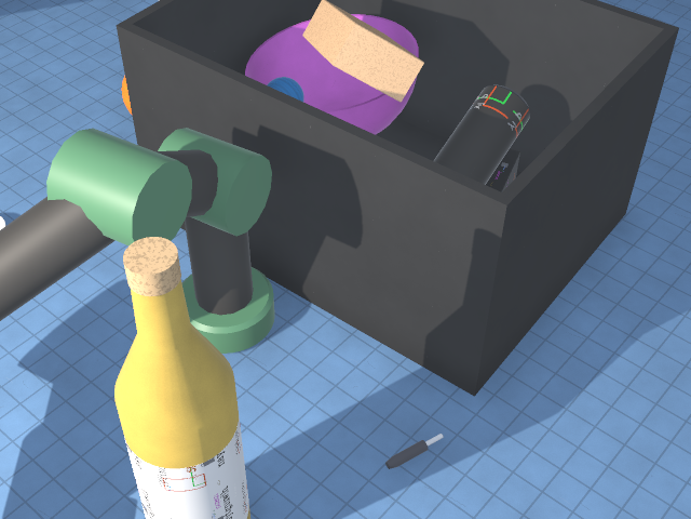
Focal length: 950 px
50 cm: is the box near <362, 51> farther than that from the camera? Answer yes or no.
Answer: yes
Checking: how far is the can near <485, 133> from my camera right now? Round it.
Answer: About 88 cm.
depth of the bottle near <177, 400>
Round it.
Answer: I'd estimate 57 cm.
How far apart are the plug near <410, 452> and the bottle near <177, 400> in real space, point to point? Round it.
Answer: 27 cm
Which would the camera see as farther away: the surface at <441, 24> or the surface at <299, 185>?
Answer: Probably the surface at <441, 24>.
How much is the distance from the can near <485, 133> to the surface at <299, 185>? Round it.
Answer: It's about 19 cm.
